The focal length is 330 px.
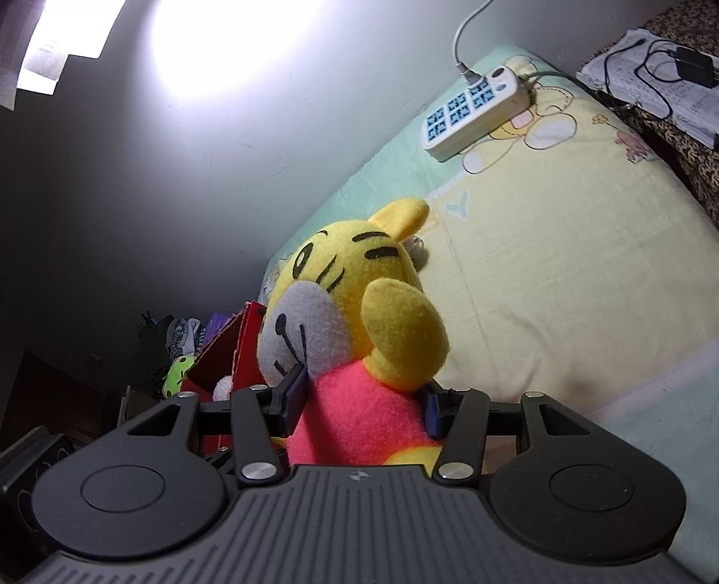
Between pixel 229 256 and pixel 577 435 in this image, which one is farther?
pixel 229 256

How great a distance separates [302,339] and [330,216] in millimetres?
565

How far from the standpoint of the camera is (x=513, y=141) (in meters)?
0.332

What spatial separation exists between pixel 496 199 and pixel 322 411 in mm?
294

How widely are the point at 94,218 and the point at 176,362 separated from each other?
0.514 metres

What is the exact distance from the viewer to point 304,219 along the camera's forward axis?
2.555 ft

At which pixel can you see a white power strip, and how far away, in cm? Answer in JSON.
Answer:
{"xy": [476, 112], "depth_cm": 36.0}

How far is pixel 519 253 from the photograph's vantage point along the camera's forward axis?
273 mm

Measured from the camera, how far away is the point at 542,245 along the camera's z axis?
25.6 cm

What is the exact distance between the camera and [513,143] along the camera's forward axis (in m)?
0.332

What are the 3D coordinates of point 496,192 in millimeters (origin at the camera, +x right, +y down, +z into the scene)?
(144, -107, 327)

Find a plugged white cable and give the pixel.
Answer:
[455, 48]

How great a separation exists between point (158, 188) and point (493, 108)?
749mm

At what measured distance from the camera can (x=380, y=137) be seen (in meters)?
0.611

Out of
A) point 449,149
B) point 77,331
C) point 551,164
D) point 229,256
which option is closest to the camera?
point 551,164

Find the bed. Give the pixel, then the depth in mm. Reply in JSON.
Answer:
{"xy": [561, 251], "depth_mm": 238}

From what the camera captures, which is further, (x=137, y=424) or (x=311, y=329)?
(x=311, y=329)

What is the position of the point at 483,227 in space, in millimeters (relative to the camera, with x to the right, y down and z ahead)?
(125, -66, 323)

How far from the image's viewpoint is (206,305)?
106.1 centimetres

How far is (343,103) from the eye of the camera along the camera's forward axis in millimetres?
556
